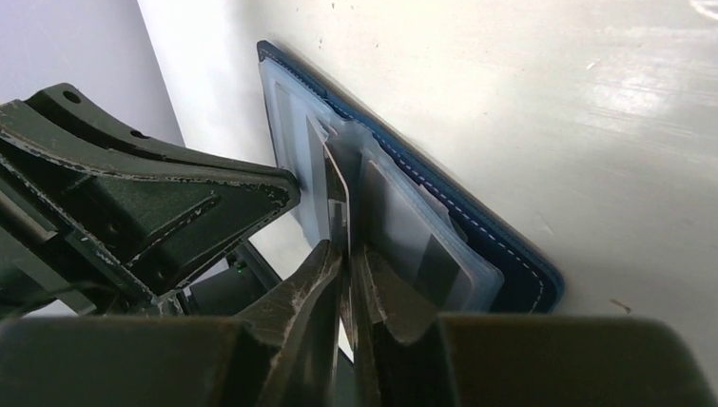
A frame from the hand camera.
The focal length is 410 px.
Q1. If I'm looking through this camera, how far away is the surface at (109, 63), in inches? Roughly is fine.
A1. 21 inches.

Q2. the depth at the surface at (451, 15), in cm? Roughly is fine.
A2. 10 centimetres.

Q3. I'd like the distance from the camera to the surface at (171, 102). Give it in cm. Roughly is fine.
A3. 54 centimetres.

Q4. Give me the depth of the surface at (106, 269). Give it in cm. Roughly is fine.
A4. 18 centimetres.

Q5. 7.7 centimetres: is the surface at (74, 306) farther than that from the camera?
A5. Yes.

